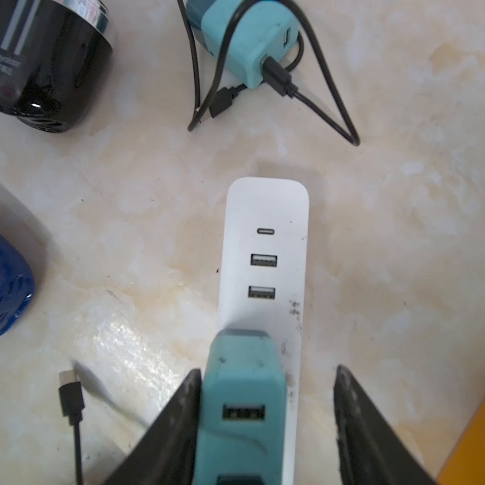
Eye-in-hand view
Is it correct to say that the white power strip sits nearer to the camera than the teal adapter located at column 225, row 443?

no

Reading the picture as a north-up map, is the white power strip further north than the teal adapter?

yes

